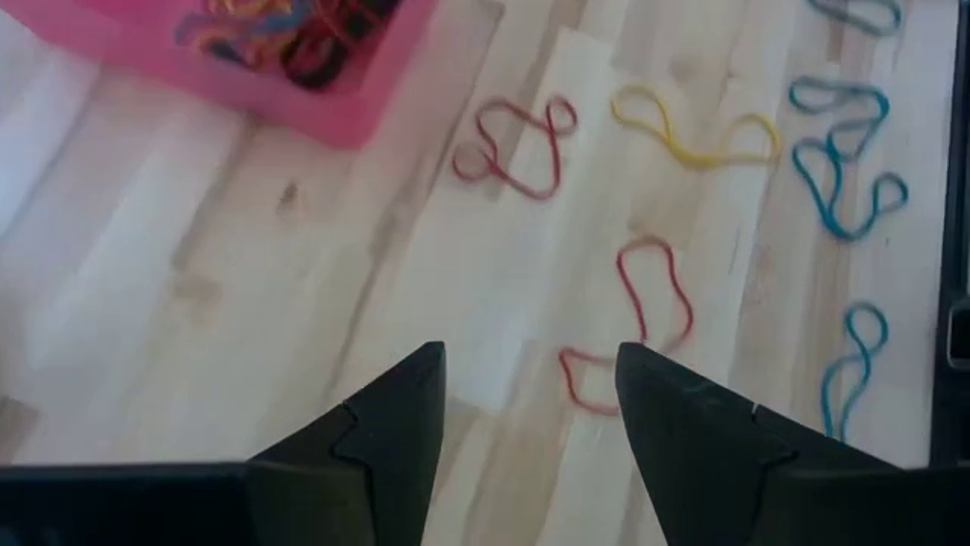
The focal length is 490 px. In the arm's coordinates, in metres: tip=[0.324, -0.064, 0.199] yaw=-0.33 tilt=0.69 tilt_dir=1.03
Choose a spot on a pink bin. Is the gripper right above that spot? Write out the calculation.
Pink bin: pixel (118, 31)
Going straight down, the gripper lands at: (451, 414)
Gap right in the picture: about -0.204 m
Gap up in the picture: about 0.209 m
Picture right, in the arm's axes = (cos(yaw), sin(yaw)) = (cos(-0.33), sin(-0.33)) = (0.946, -0.324)
Picture up, in the arm's axes = (-sin(yaw), cos(yaw)) = (0.324, 0.946)
Move = gap right * picture right + gap up * picture up = -0.204 * (0.946, -0.324) + 0.209 * (0.324, 0.946) = (-0.125, 0.264) m
Target = tip + move = (0.324, -0.064) + (-0.125, 0.264) = (0.199, 0.200) m
Length of the move = sqrt((-0.125)^2 + 0.264^2) = 0.292 m
Lined up (within 0.02 m)? 0.292 >= 0.02, so no
